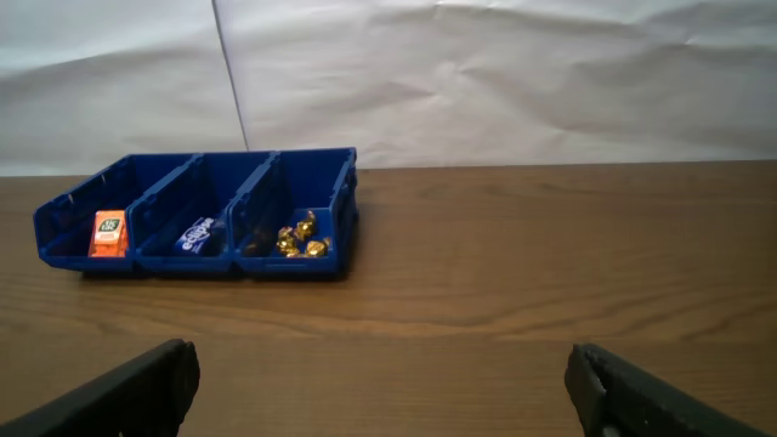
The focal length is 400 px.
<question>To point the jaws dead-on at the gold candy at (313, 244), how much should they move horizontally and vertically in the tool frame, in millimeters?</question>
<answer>82 mm left / 146 mm down</answer>
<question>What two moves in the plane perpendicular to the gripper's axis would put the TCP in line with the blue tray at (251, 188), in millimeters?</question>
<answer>139 mm left / 84 mm down</answer>
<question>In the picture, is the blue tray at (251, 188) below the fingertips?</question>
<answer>no</answer>
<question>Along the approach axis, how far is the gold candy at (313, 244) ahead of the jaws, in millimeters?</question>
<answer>283 mm</answer>
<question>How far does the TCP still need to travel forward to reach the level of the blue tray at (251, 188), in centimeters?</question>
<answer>28.7 cm</answer>
